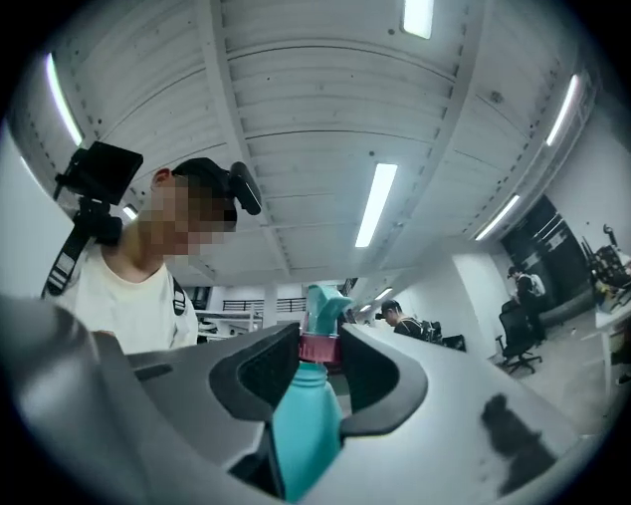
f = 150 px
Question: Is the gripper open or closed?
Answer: Partly open, around a bottle

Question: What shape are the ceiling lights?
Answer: They are long, narrow rectangles.

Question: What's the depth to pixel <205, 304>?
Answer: Approx. 3.74 meters

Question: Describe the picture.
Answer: A fisheye view from a gripper shows a teal spray bottle with a pinkish-red collar between its dark jaws, with a man in a white shirt and black cap on the left and other people in a white-ceilinged workspace behind.

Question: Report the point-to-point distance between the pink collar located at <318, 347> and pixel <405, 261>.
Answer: Approx. 4.11 meters

